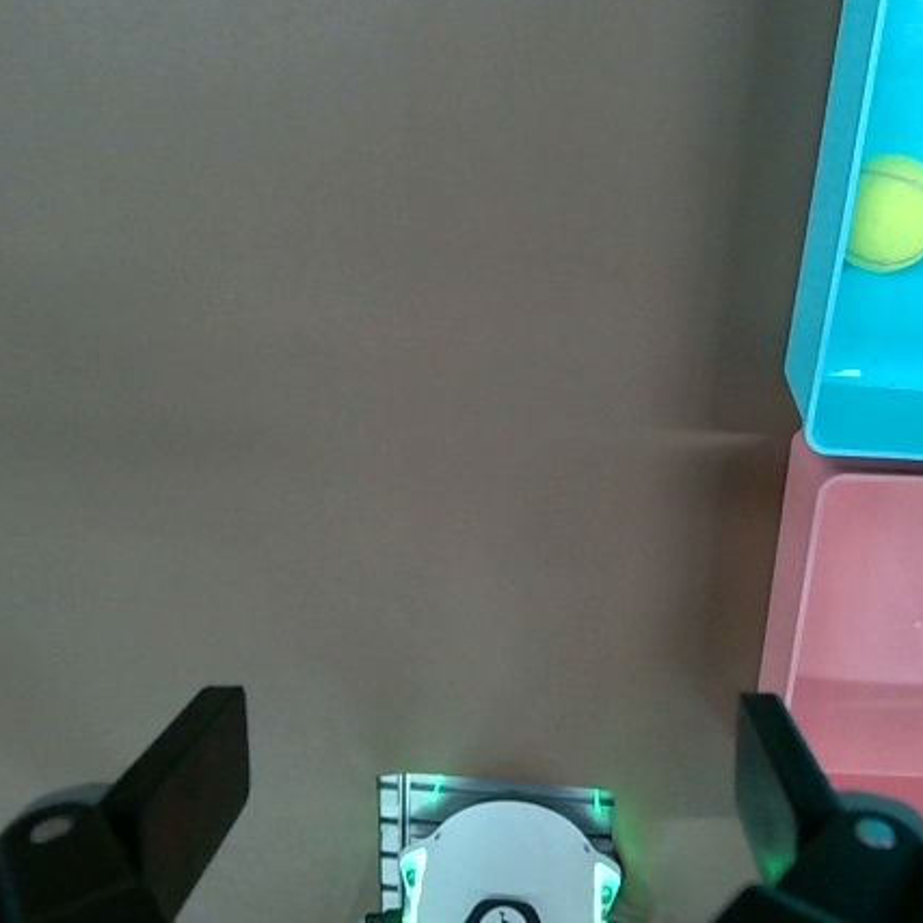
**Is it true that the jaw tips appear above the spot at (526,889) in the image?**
yes

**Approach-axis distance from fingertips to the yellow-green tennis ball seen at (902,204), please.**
33.5 cm

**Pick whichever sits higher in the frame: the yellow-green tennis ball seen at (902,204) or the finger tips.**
the yellow-green tennis ball seen at (902,204)

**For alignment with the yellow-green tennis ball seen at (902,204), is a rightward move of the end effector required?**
yes

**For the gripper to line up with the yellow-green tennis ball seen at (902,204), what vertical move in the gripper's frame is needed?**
up by 14.0 cm

